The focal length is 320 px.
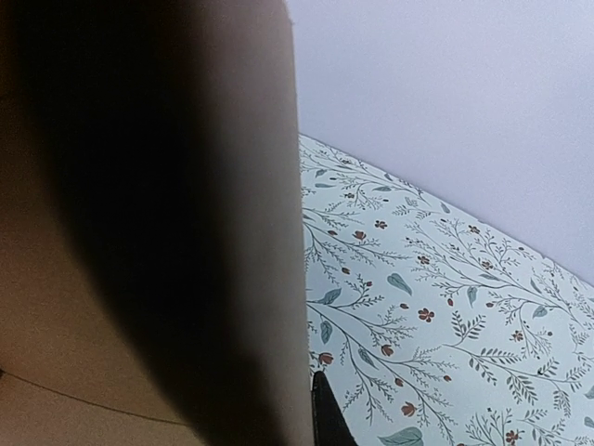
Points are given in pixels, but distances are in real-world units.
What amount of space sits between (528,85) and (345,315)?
36.4 cm

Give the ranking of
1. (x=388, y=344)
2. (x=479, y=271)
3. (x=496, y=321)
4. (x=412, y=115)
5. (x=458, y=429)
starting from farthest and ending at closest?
(x=412, y=115)
(x=479, y=271)
(x=496, y=321)
(x=388, y=344)
(x=458, y=429)

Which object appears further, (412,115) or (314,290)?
(412,115)

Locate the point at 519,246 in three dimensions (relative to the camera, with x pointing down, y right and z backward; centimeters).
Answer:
(3.7, 31.8, -37.9)

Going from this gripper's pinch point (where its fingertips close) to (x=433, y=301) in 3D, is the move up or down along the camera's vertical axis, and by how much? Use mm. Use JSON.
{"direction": "down", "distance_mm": 28}

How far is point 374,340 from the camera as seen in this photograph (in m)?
0.251

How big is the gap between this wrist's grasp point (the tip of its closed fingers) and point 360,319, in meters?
0.187

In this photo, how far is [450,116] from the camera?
0.404m

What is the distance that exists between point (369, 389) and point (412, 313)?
0.093 metres

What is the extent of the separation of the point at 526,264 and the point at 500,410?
0.231 metres

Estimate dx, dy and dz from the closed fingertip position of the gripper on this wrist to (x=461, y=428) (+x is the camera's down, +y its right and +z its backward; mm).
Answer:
(105, 123, -89)

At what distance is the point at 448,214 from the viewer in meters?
0.426

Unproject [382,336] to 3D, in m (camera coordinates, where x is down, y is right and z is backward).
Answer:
(0.100, 0.073, -0.254)

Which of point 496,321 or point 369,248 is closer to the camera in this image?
point 496,321

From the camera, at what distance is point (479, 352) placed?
24.1 cm

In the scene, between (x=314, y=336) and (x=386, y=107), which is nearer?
(x=314, y=336)

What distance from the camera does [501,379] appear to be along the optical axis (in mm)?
216

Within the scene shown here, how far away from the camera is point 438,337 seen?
0.835ft

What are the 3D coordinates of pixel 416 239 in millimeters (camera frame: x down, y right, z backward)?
(22, 145, -370)

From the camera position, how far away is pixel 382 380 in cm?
22.0

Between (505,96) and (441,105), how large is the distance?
0.098 m

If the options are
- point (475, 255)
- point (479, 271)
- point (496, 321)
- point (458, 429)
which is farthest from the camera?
point (475, 255)

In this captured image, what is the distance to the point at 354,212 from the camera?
40.6cm

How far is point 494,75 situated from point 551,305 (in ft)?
0.991

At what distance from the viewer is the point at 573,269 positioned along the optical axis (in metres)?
0.338

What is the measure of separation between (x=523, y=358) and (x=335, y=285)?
207mm
